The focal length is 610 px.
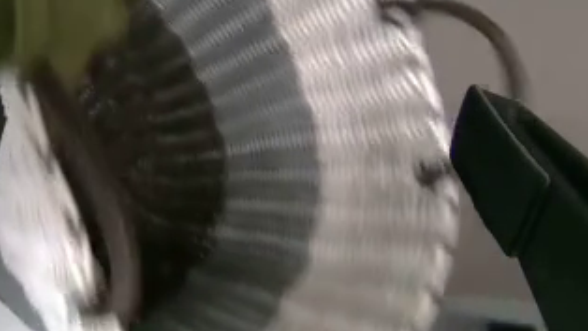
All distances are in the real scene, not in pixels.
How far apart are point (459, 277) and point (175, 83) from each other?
0.636 m

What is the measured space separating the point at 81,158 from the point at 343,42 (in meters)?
0.321

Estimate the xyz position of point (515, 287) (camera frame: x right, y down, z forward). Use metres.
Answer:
(0.337, 0.187, 1.029)

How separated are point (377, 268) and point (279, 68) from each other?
0.667 feet

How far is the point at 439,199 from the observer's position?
1.553 ft

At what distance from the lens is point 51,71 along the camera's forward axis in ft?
0.754

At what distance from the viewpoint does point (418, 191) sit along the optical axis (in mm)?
490

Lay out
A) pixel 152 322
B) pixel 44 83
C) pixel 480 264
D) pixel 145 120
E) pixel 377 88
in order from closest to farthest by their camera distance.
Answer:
pixel 44 83, pixel 377 88, pixel 152 322, pixel 145 120, pixel 480 264

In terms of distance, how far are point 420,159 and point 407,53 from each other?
83 mm

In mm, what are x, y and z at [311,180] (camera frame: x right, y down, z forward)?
(15, 13, 587)

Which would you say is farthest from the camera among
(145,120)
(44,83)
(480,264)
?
(480,264)

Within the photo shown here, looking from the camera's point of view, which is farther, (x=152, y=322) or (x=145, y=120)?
(x=145, y=120)

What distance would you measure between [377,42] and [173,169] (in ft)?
1.145

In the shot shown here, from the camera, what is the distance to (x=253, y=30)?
578 mm

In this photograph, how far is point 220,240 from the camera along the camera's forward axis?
66.8 cm

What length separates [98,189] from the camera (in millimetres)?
228

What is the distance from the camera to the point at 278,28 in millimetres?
555

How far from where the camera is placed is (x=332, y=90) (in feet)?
1.777

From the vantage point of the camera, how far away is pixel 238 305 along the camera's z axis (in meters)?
0.581

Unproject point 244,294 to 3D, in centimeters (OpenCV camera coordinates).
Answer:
(-4.9, 12.3, 58.8)

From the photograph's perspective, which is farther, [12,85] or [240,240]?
[240,240]

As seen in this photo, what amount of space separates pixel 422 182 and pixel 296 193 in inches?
5.85

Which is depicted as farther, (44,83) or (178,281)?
(178,281)
